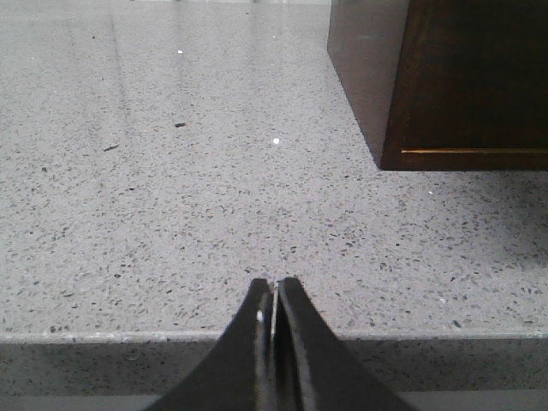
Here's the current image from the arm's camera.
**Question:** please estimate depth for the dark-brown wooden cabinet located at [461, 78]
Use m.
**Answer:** 0.227 meters

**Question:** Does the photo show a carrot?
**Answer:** No

